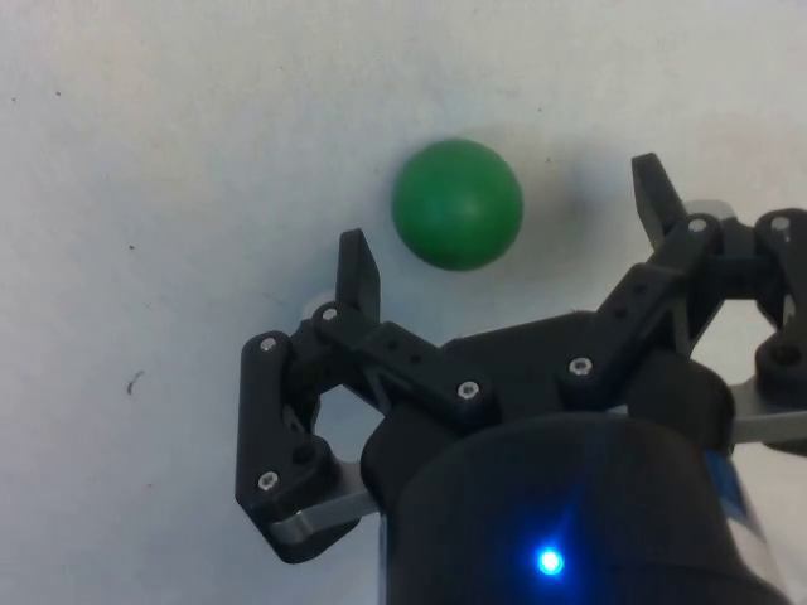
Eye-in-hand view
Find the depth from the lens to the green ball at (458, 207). 24.0 cm.
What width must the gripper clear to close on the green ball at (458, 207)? 4.3 cm.
